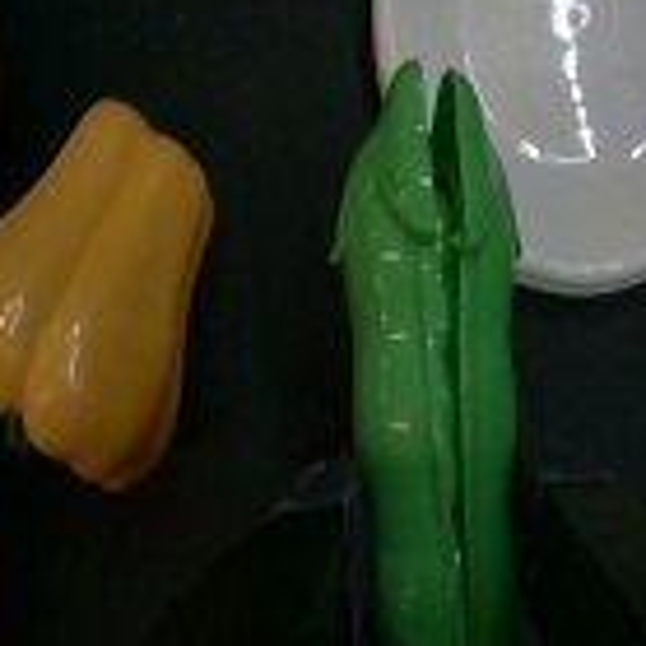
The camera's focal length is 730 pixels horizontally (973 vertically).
Question: Find the white plate. Give the pixel, then the depth in inches. Answer 'NOT_FOUND' if you can't see it.
Answer: <592, 2>, 7 in

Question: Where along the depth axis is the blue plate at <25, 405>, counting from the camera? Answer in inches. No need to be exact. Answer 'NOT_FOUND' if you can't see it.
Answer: NOT_FOUND

